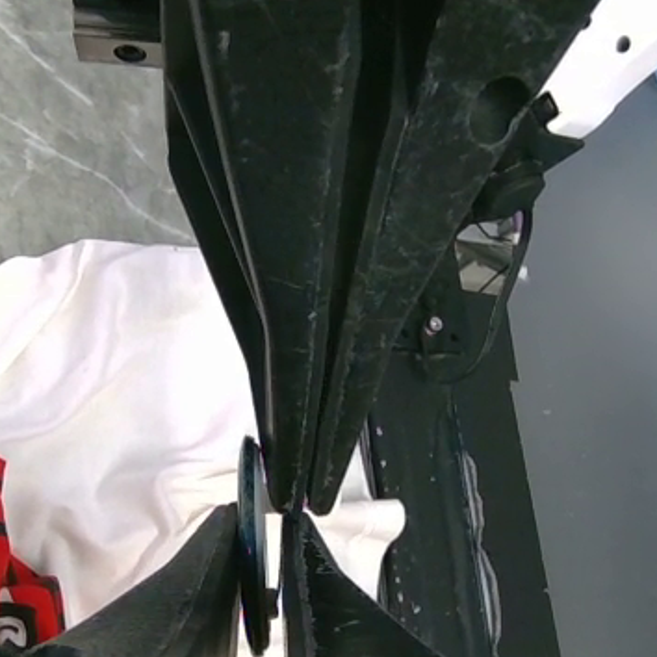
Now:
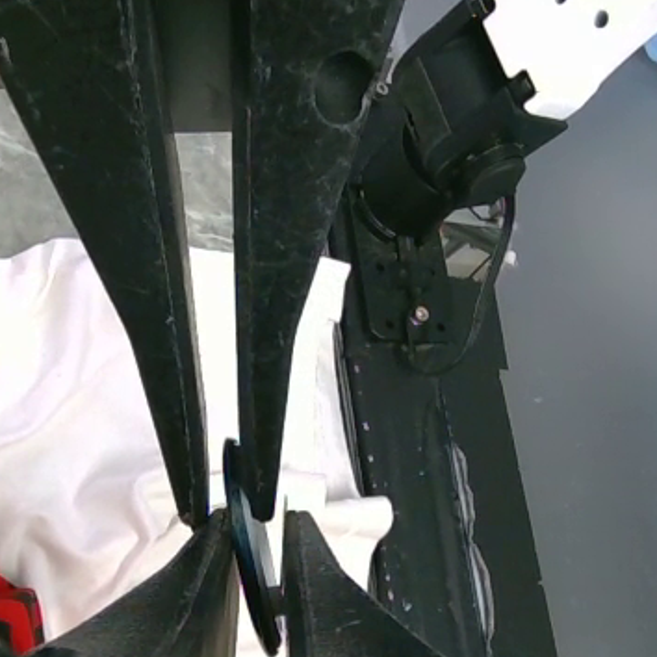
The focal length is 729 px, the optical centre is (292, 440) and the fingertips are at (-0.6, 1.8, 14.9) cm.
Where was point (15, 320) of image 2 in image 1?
[45, 316]
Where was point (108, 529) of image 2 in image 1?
[129, 522]
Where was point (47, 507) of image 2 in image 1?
[71, 498]
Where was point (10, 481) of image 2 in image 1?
[36, 472]
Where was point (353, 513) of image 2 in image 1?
[366, 514]
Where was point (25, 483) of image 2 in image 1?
[50, 474]
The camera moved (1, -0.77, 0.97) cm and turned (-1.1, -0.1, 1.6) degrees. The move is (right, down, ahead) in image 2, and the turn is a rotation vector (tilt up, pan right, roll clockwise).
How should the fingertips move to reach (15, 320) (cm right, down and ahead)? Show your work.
Match in image 1: (45, 316)
Lens distortion: small
Corrected for the turn = (45, 316) rotated by (1.1, 0.1, -1.6) degrees = (42, 309)
Shift in x = 42 - 15 = 27 px
Pixels from centre = 42 - 292 = -250 px
Depth = (focal length * move right - pixels from centre * move ahead) / shift = (729 * 1 - (-250) * 0.97) / 27 = (729 - (-242.5)) / 27 = 971.5 / 27 = 36.0 cm
Right of the camera = (x - centre x) * depth / focal length = (15 - 292) * 36.0 / 729 = -13.7 cm
Down from the camera = (y - centre y) * depth / focal length = (320 - 440) * 36.0 / 729 = -5.9 cm
Offset = (right, down, depth) - fingertips = (-13.7, -5.9, 36.0) - (-0.6, 1.8, 14.9) = (-13.1, -7.7, 21.1) cm
Between the fingers? no
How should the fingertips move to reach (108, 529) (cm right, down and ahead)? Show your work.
Match in image 1: (129, 522)
Lens distortion: small
Corrected for the turn = (129, 522) rotated by (1.1, 0.1, -1.6) degrees = (133, 512)
Shift in x = 133 - 108 = 25 px
Pixels from centre = 133 - 292 = -159 px
Depth = (focal length * move right - pixels from centre * move ahead) / shift = (729 * 1 - (-159) * 0.97) / 25 = (729 - (-154.23)) / 25 = 883.23 / 25 = 35.3 cm
Right of the camera = (x - centre x) * depth / focal length = (108 - 292) * 35.3 / 729 = -8.9 cm
Down from the camera = (y - centre y) * depth / focal length = (529 - 440) * 35.3 / 729 = 4.3 cm
Offset = (right, down, depth) - fingertips = (-8.9, 4.3, 35.3) - (-0.6, 1.8, 14.9) = (-8.3, 2.5, 20.4) cm
Between the fingers? no
